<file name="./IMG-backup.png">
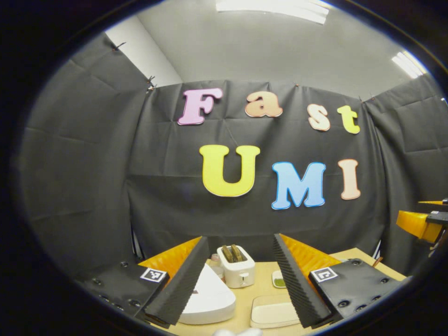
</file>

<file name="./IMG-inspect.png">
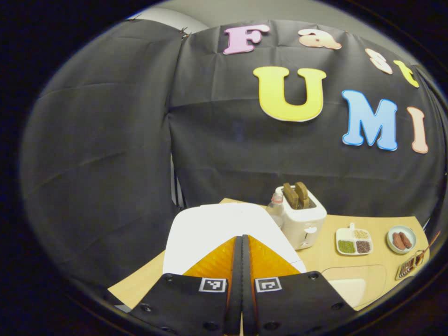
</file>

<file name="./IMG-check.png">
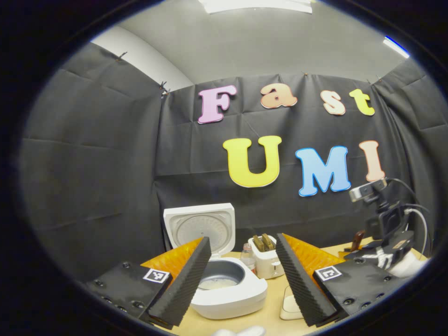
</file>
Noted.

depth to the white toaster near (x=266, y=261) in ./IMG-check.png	18.8 inches
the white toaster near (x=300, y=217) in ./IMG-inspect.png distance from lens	14.8 inches
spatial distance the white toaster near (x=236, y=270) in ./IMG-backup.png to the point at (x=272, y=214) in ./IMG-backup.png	18.3 inches
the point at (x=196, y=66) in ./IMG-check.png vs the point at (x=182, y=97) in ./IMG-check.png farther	the point at (x=196, y=66) in ./IMG-check.png
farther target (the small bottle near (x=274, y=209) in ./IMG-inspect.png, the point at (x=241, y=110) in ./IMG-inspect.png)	the point at (x=241, y=110) in ./IMG-inspect.png
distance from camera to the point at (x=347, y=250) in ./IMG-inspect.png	12.6 inches
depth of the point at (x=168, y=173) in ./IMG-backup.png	35.6 inches
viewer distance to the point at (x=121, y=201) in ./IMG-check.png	28.1 inches
